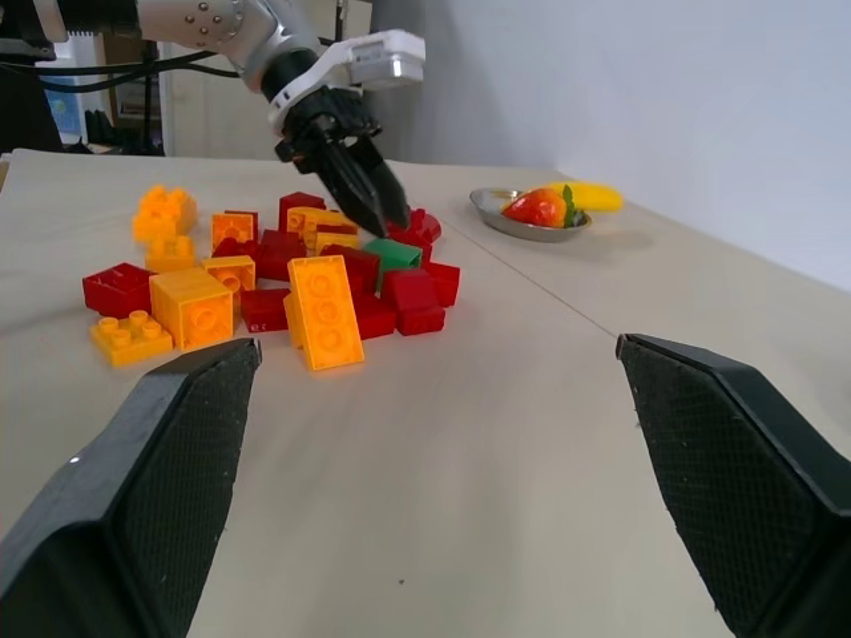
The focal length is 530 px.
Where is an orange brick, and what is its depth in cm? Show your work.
Pixel: (326, 319)
Edge pixels: (309, 259), (332, 365)
Apparent span = √((332 - 309)² + (365 - 259)²) = 108 px
True span ≈ 6.4 cm
Depth = focal length · true span / apparent span = 530 · 6.4 / 108 = 31.4 cm
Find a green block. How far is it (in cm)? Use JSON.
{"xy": [396, 255], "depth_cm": 39.4}
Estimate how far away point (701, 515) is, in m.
0.076
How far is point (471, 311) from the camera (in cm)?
40.2
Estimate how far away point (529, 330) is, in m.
0.388
